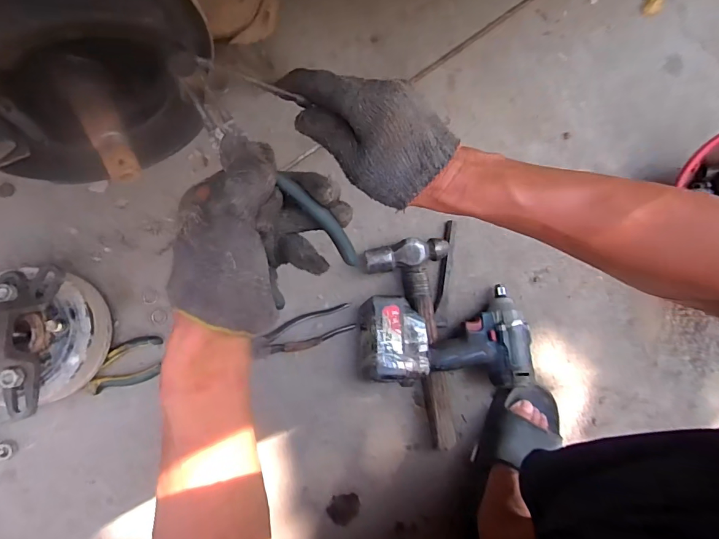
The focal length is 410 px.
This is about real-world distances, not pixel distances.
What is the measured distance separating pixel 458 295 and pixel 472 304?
3.2cm

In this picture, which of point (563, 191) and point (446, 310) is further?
point (446, 310)

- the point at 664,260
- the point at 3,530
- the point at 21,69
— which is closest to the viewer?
the point at 21,69

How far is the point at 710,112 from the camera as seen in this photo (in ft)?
2.49

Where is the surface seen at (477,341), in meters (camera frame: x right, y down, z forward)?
(0.166, 0.102, 0.593)

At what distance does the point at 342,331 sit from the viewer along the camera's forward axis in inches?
24.07

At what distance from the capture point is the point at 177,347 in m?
0.27

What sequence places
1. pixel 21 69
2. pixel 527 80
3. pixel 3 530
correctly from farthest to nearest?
1. pixel 527 80
2. pixel 3 530
3. pixel 21 69

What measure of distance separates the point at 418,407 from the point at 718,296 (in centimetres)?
42.5

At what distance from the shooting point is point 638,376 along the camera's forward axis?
2.312 feet

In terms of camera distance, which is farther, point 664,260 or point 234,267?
point 664,260

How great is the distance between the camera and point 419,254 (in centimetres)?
60.2

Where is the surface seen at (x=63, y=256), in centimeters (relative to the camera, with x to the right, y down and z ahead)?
(-40.7, -1.8, 55.2)

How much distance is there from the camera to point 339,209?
1.009ft

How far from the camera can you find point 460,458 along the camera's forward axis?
636 millimetres

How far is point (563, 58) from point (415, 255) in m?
0.43

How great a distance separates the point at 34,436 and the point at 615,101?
1.02 metres

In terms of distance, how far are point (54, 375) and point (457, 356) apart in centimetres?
51.1

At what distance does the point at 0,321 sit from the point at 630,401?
89.0 centimetres

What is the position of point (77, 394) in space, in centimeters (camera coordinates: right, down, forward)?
(-37.4, 16.6, 53.2)

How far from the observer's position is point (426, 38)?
663mm

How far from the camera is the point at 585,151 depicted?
27.43 inches

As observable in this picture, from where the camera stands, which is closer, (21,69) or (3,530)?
(21,69)
